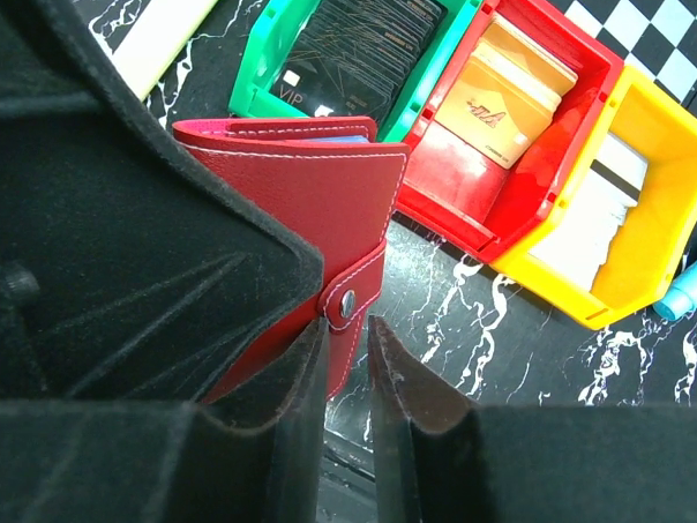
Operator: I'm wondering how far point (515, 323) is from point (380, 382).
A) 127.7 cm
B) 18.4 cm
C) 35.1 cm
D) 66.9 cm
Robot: C) 35.1 cm
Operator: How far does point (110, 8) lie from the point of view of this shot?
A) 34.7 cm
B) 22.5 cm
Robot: A) 34.7 cm
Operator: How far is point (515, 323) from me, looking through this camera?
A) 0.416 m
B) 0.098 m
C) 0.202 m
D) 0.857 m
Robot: A) 0.416 m
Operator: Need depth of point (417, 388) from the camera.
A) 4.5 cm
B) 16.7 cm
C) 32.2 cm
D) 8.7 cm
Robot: D) 8.7 cm
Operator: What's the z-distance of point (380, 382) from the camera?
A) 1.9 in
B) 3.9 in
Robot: B) 3.9 in
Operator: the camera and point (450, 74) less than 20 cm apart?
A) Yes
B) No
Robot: B) No
